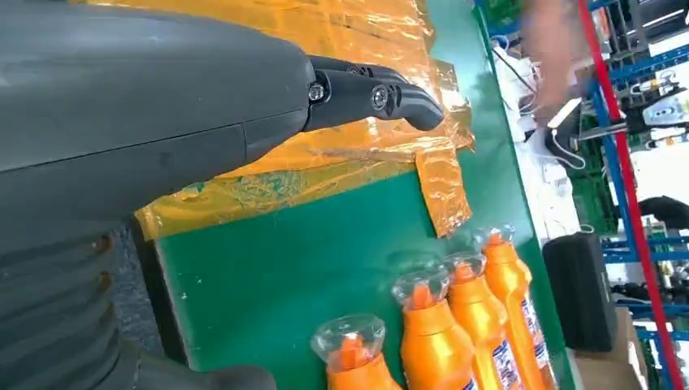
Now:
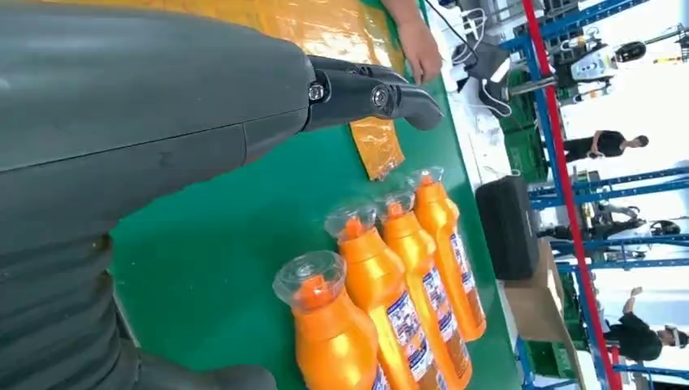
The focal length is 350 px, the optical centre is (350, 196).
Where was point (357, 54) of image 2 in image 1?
hidden
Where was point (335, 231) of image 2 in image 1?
[401, 297]
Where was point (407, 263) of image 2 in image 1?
[475, 334]
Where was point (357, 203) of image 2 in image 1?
[425, 266]
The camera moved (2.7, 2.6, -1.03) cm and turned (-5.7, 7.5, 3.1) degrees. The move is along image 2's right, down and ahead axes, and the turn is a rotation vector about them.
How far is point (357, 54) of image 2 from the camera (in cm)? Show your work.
Match in image 1: hidden, so can't triangulate
Depth ≈ 51.3 cm
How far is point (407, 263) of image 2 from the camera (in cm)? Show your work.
Match in image 1: (475, 334)
Lens distortion: small
Without the rotation = (475, 334) rotated by (5.7, -7.5, -3.1) degrees = (428, 286)
Shift in y = 286 - 263 = 23 px
Pixels from centre = 286 - 196 = 90 px
Depth = (focal length · move down - pixels from centre · move ahead) / shift = (350 · 2.6 - 90 · (-1.03)) / 23 = (910 - (-92.7)) / 23 = 1002.7 / 23 = 43.6 cm
